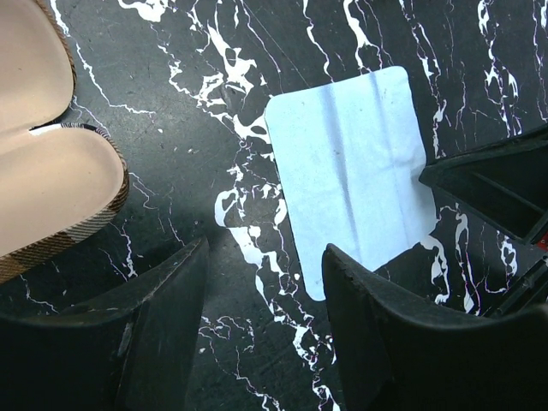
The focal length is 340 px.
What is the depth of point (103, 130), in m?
0.159
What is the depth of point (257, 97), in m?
0.195
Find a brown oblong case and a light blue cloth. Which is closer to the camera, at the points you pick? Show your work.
Brown oblong case: pixel (63, 171), depth ≈ 14.2 cm
Light blue cloth: pixel (347, 143), depth ≈ 22.8 cm
Depths: 14.2 < 22.8
Closer: brown oblong case
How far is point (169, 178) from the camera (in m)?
0.175
